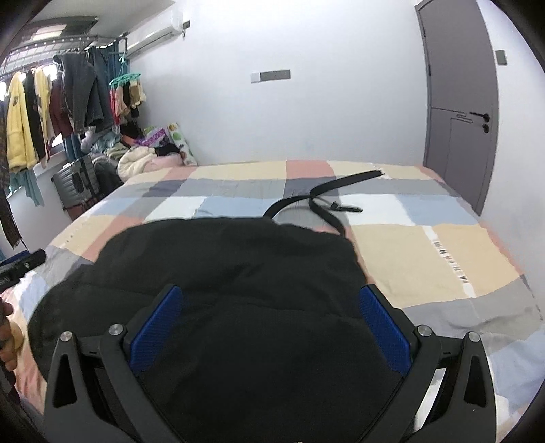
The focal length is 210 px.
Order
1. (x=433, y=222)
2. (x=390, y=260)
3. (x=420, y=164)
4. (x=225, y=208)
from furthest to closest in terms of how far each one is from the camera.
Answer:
1. (x=420, y=164)
2. (x=225, y=208)
3. (x=433, y=222)
4. (x=390, y=260)

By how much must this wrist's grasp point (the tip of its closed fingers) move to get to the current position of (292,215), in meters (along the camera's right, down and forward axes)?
(0.056, -0.060, 0.409)

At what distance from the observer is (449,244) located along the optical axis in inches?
14.28

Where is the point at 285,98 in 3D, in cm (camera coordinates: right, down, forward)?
(13.1, -106.7, 154.3)

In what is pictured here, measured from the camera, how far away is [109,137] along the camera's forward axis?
1.52 m

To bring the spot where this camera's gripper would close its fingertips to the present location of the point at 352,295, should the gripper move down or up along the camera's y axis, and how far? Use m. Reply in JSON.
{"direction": "down", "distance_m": 0.061}

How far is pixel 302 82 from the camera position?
56.50 inches

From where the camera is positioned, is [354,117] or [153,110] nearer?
[354,117]

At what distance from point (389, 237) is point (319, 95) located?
5.014 feet

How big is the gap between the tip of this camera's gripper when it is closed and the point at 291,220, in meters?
0.39

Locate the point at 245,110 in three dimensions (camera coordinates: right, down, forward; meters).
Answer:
(-0.225, -1.018, 1.658)

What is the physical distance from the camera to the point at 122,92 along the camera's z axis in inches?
49.84

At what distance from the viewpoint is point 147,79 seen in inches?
61.23

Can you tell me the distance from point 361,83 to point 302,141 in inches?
29.87

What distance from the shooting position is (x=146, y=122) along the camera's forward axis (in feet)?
6.04

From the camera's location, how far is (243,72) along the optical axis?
1.46 metres

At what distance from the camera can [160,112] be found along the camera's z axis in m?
1.76

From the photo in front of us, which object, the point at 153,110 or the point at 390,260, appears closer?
the point at 390,260

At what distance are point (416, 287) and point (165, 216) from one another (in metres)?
0.68

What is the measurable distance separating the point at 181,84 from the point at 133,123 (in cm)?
70.9

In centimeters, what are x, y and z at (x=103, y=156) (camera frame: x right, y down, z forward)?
(-167.3, -68.2, 152.4)

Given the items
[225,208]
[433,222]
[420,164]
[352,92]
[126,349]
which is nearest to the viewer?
[126,349]

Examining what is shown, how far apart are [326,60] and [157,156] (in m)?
1.75

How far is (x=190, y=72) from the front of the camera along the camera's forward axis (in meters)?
1.50

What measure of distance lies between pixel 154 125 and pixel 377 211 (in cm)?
230.8

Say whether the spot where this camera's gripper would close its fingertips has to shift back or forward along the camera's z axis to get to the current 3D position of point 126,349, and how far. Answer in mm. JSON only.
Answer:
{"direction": "back", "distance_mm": 71}

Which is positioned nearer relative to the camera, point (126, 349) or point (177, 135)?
point (126, 349)
